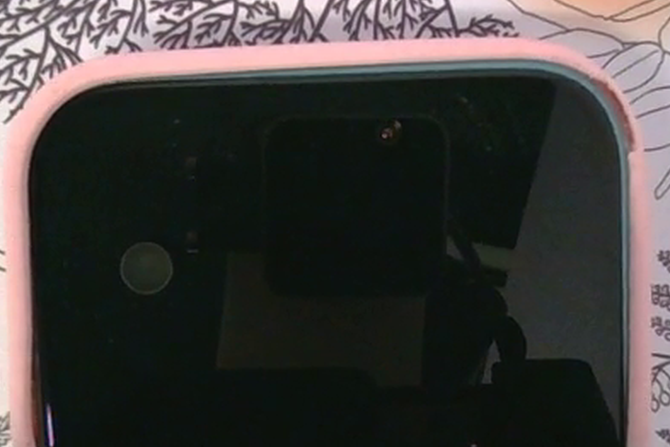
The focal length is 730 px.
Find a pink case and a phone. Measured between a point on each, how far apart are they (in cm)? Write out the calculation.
Pink case: at (403, 52), depth ≈ 8.9 cm
Phone: at (273, 197), depth ≈ 8.6 cm
Offset in the image plane ≈ 2.4 cm
Depth offset = 8.9 - 8.6 = 0.3 cm
Straight-line distance = sqrt(offset in the image plane^2 + depth offset^2) = sqrt(2.4^2 + 0.3^2) = 2.4 cm
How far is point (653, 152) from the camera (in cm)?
10.0
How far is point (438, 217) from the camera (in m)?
0.088
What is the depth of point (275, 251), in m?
0.087
